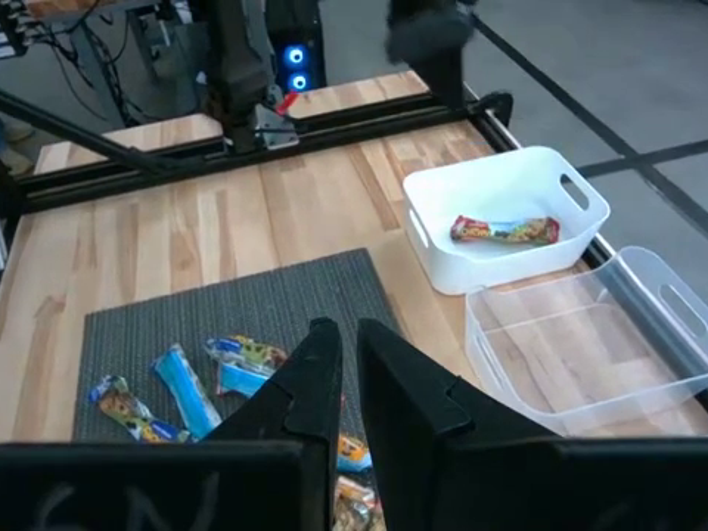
Hey, which is nearer the camera, the surface at (244, 409) or the surface at (207, 266)?
Answer:
surface at (244, 409)
Pick the farther one: the surface at (86, 283) or the surface at (8, 34).
Answer:
surface at (8, 34)
From this vantage point, how far off is the surface at (421, 332) (m)? Digits only.
Answer:
0.529
What is the distance between the camera and the surface at (698, 117) (m)? Digits only.
Answer:
2.230
What depth would a depth sensor at the camera report for the surface at (688, 413) (m)? Digits only.
Answer:
0.463
How far do you reckon the surface at (8, 34) is from the surface at (698, 117) (m)? Digits only.
Answer:
2.733
Work out how far the surface at (86, 283) is from the surface at (207, 266). I need it in m. Digits only.
Answer:
0.160
Using depth, how far is the surface at (688, 413) from the surface at (421, 332) (m)? Digits only.
Answer:
0.249
